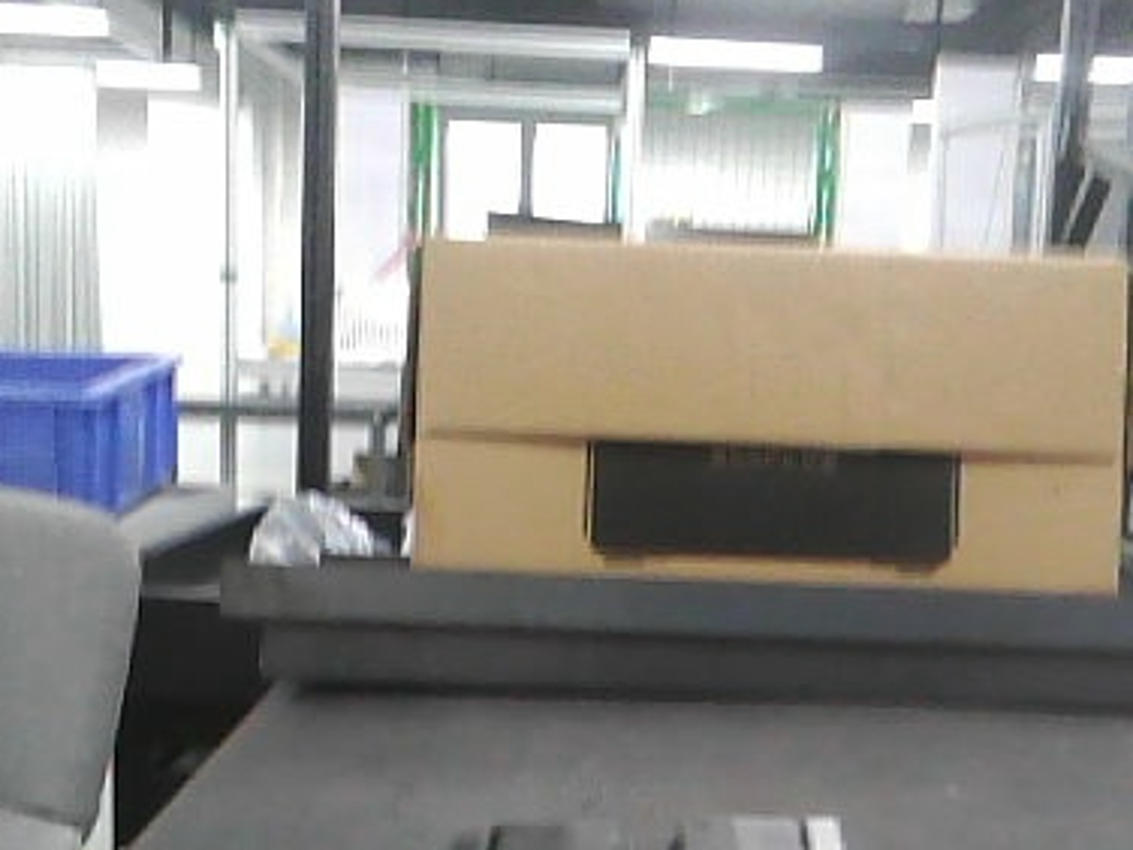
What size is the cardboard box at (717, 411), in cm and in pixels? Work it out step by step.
Real size ≈ 45.4 cm
Opposite edges: (419, 401), (1121, 426)
Size in pixels = √((1121 − 419)² + (426 − 401)²) = 702 px
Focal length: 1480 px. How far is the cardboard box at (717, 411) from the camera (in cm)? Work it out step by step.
Depth = focal length × real size ÷ size in pixels = 1480 × 45.4 ÷ 702 = 95.7 cm
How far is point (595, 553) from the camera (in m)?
0.959
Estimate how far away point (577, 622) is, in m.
0.942
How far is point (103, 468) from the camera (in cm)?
156.7
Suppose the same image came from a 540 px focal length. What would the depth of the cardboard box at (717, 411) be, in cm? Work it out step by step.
Depth = focal length × real size ÷ size in pixels = 540 × 45.4 ÷ 702 = 34.9 cm
